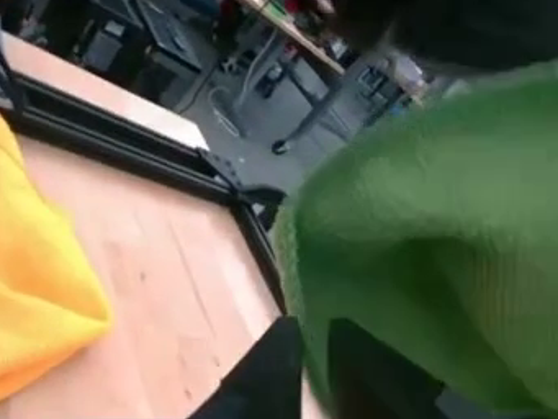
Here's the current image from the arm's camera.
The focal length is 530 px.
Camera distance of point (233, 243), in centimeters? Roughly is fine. approximately 59 centimeters
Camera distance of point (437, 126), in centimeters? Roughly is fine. approximately 11 centimeters
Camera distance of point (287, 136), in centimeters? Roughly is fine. approximately 390 centimeters
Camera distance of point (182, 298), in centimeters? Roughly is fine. approximately 46 centimeters
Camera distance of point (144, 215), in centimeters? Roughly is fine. approximately 51 centimeters
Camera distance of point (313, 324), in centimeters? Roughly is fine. approximately 11 centimeters
